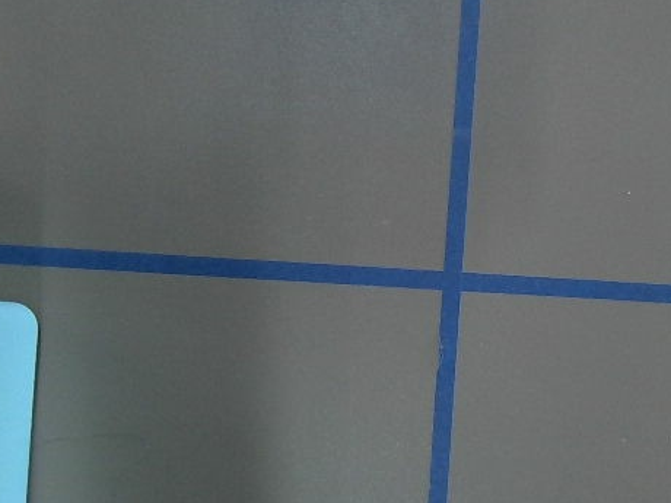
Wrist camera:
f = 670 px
* **point 658,165 observed depth:** 36.8cm
* **point 51,330 observed depth:** 36.4cm
* **point 104,82 observed depth:** 36.9cm
* **point 517,341 observed depth:** 36.4cm
* **point 133,149 observed depth:** 36.8cm
* **point 253,161 observed depth:** 36.8cm
